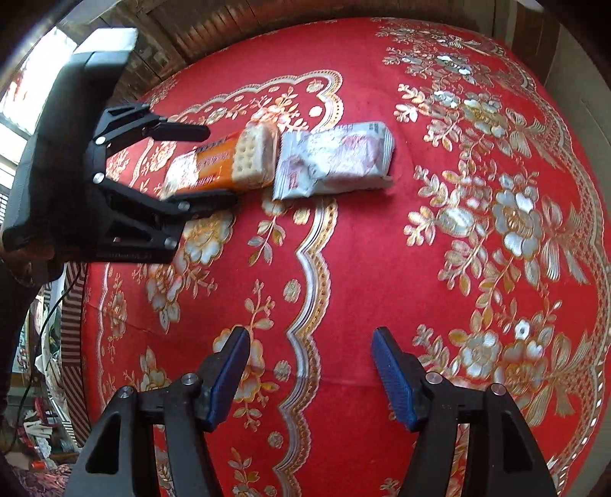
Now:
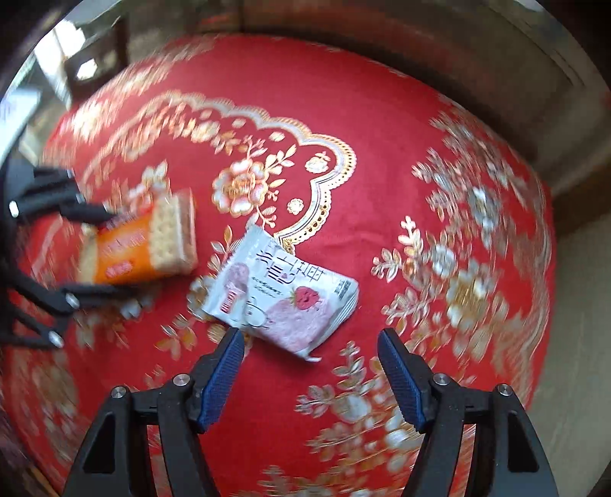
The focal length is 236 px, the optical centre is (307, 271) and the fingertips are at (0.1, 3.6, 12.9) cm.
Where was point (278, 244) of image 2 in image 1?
[317, 132]
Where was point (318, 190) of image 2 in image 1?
[326, 97]
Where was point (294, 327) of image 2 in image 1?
[355, 159]
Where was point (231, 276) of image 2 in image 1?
[287, 166]
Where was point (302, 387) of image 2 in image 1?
[402, 219]
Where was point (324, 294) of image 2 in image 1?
[362, 133]
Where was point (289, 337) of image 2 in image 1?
[356, 167]
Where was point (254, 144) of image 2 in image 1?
[260, 100]
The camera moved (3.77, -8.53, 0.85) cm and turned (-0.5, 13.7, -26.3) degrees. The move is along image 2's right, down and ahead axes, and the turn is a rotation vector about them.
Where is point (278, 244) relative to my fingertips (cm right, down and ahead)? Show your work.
In image 1: (317, 132)
Lens distortion: too large to triangulate
Depth ~ 14.7 cm
Right of the camera = (x - centre x) * depth / focal length = (278 - 307) * 14.7 / 236 = -1.8 cm
Down from the camera = (y - centre y) * depth / focal length = (244 - 271) * 14.7 / 236 = -1.7 cm
Offset = (right, down, depth) - fingertips = (-1.8, -1.7, 14.7) - (0.1, 3.6, 12.9) = (-1.9, -5.3, 1.8) cm
Between the fingers? no
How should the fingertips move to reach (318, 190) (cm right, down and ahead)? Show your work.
In image 1: (326, 97)
Lens distortion: too large to triangulate
Depth ~ 17.0 cm
Right of the camera ~ 0.8 cm
Down from the camera ~ -6.1 cm
Offset = (right, down, depth) - fingertips = (0.8, -6.1, 17.0) - (0.1, 3.6, 12.9) = (0.7, -9.7, 4.1) cm
Between the fingers? no
